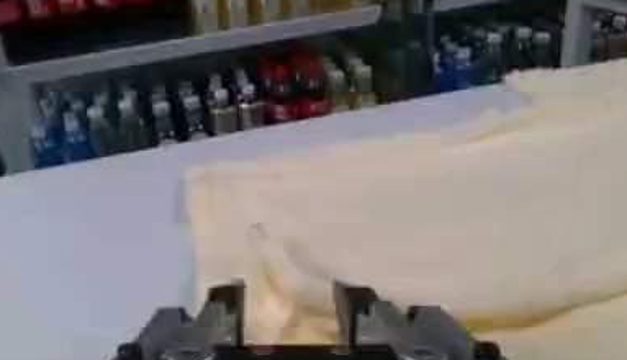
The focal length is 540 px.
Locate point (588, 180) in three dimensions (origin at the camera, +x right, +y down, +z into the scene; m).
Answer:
(0.195, 0.000, 0.407)

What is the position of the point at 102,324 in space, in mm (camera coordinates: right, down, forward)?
(-122, 84, 304)

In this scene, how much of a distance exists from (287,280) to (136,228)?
0.134 m

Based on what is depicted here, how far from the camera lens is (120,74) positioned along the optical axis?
139.3 centimetres

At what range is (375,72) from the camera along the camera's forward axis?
4.633 ft

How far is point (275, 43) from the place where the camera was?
1.430 metres

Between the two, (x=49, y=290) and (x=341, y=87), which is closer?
(x=49, y=290)

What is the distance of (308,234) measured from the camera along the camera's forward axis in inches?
14.56

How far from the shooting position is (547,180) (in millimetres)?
411

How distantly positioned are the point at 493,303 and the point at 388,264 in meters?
0.064

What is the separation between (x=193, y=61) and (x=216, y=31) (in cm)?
23.9

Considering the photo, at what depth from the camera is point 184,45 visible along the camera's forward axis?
3.878 ft

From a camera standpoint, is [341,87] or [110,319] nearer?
[110,319]

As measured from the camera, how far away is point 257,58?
4.670 ft

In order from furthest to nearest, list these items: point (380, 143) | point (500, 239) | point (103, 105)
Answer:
point (103, 105) > point (380, 143) > point (500, 239)

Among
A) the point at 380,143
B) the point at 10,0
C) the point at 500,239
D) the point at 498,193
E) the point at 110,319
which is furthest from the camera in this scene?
the point at 10,0

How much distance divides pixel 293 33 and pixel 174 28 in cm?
27.7

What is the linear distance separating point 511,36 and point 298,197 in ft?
3.911

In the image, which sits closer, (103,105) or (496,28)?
(103,105)

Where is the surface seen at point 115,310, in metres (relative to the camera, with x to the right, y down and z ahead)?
(-0.119, 0.078, 0.314)

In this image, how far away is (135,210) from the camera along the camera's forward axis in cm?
41.4

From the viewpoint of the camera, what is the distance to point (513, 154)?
45.0 cm

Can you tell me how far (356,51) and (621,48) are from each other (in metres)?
0.673
